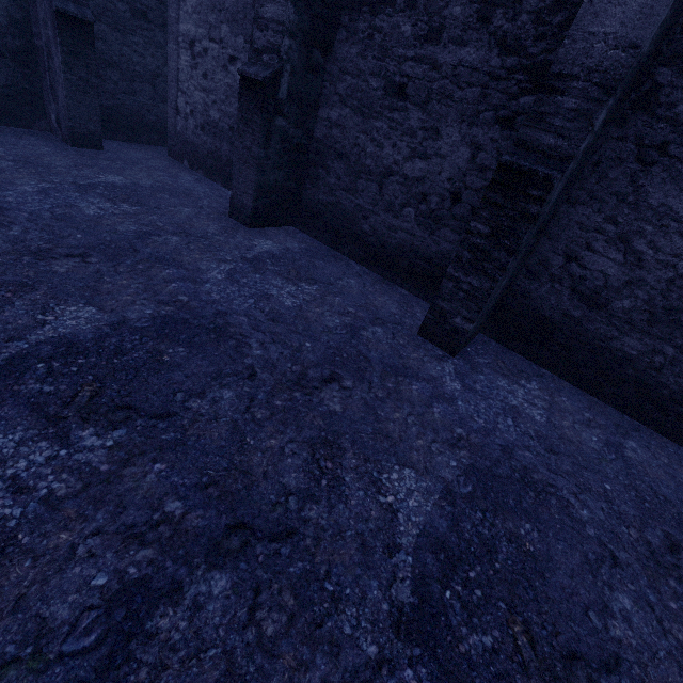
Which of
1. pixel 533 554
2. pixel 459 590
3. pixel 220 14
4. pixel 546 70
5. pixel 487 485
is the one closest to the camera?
pixel 459 590

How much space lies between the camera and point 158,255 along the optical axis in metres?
4.54

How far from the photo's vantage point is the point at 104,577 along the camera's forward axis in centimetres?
172

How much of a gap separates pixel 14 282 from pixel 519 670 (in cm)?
502

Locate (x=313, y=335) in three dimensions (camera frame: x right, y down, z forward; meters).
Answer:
(-0.33, -0.07, 4.04)

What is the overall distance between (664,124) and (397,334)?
3.61 meters

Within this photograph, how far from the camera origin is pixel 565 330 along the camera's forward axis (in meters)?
4.74

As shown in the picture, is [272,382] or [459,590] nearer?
[459,590]

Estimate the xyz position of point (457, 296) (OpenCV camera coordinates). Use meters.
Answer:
(1.45, -0.57, 4.27)

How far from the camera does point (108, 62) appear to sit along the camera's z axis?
308 inches

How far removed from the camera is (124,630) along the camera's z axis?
1593mm

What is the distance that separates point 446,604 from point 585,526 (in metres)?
1.61

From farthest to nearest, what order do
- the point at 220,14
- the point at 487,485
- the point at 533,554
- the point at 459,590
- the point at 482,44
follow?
1. the point at 220,14
2. the point at 482,44
3. the point at 487,485
4. the point at 533,554
5. the point at 459,590

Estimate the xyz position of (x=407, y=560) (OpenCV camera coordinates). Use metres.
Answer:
(0.43, 1.42, 2.22)

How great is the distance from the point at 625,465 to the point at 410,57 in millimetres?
5918

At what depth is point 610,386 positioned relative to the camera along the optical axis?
4.61m

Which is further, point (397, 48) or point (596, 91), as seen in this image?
point (397, 48)

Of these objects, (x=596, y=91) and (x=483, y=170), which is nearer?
(x=596, y=91)

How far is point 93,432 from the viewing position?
232 cm

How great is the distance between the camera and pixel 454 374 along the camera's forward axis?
4.23 m

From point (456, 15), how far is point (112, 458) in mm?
6195

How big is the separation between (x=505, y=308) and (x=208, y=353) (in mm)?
4203

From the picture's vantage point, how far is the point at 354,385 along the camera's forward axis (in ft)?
11.5
